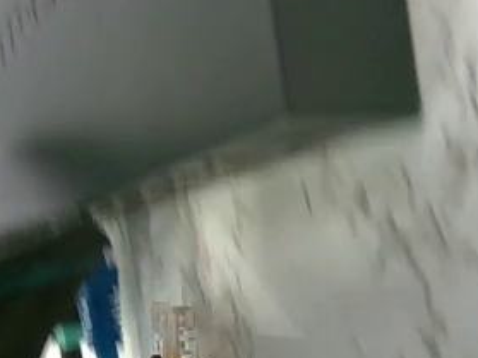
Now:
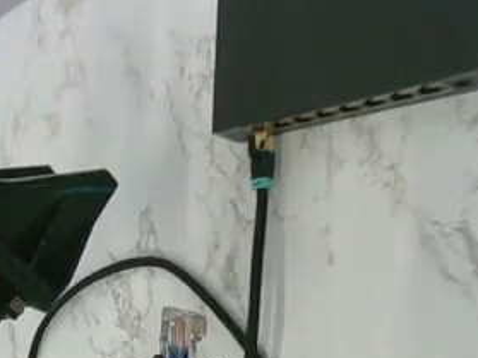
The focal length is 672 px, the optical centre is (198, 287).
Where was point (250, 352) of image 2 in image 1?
out of view
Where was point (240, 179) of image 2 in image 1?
hidden
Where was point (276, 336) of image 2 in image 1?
out of view
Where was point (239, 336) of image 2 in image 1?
out of view
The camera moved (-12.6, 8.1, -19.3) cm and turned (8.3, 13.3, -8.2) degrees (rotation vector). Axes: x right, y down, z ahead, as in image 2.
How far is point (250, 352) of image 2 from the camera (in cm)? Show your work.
Same point in image 1: out of view, so can't triangulate
Depth by eye ≈ 37.6 cm
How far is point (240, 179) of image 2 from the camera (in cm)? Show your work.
Same point in image 1: hidden, so can't triangulate
Depth by eye ≈ 40.8 cm
